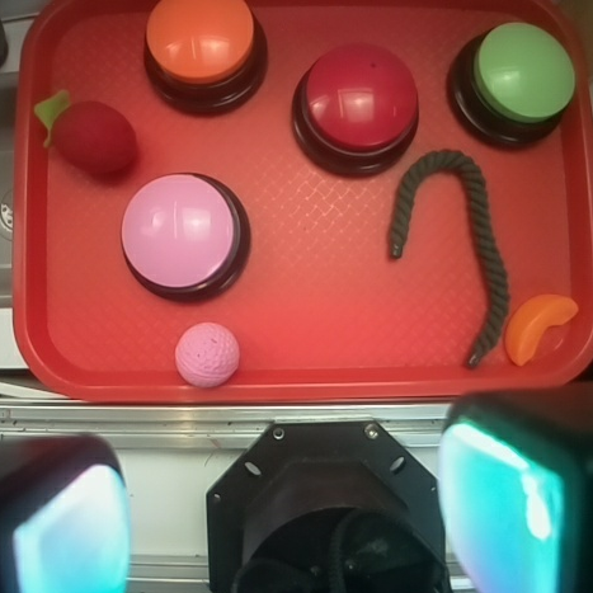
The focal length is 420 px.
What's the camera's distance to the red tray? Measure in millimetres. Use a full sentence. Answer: Relative to the camera, the red tray sits at a depth of 293 millimeters.
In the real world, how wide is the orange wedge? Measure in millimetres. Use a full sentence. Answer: The orange wedge has a width of 25 millimeters.
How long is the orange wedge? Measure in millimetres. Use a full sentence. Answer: Along its longest axis, the orange wedge measures 58 millimeters.
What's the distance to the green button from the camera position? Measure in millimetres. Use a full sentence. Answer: The depth at the green button is 267 millimeters.
